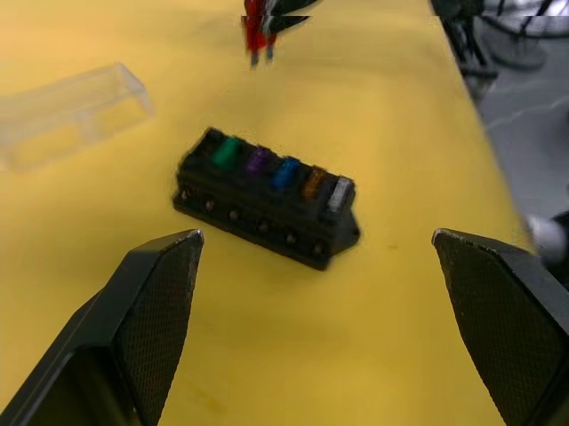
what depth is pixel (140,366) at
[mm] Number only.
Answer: 62
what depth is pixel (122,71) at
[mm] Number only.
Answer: 265
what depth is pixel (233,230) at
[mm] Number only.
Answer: 196
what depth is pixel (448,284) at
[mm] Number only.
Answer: 98
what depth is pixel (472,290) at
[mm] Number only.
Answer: 83
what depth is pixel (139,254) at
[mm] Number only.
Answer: 75
